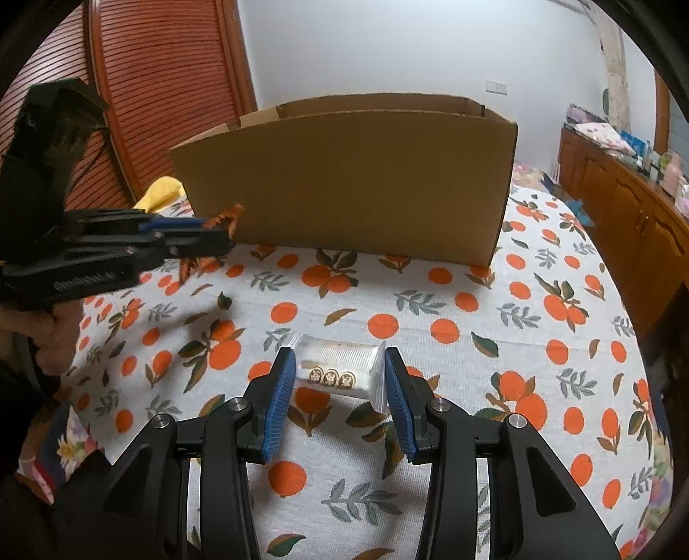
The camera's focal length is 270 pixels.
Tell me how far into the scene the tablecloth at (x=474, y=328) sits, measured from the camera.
~16.2 cm
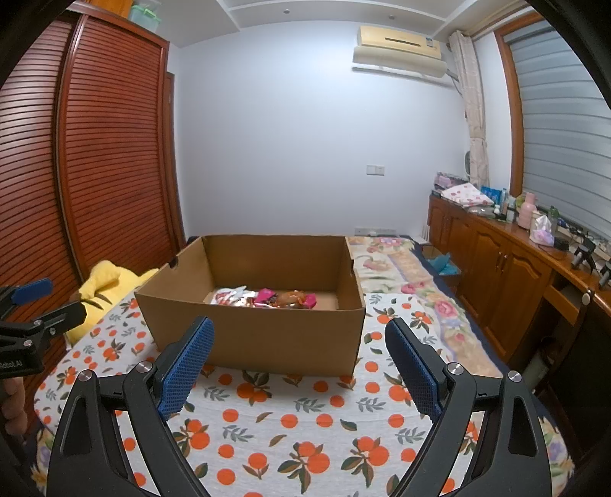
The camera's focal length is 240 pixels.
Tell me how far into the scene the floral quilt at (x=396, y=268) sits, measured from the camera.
~116.6 cm
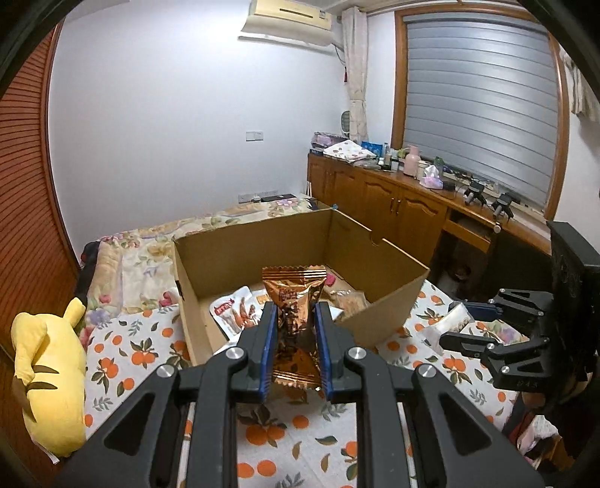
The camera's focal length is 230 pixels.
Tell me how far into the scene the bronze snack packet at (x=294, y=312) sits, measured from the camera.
~12.0 cm
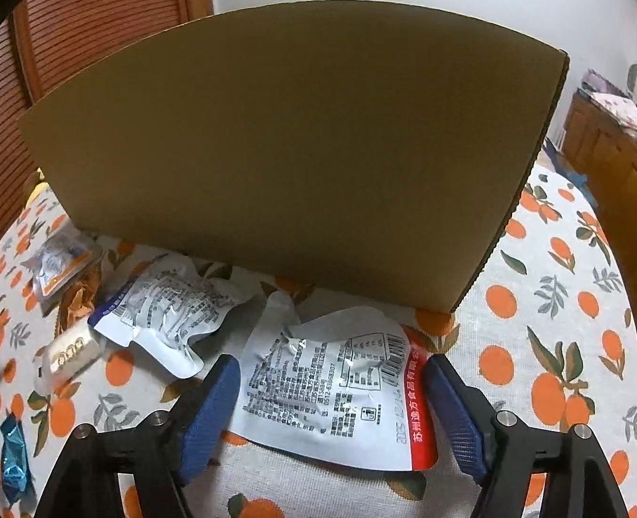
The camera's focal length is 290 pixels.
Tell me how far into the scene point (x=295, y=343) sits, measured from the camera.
~10.8 cm
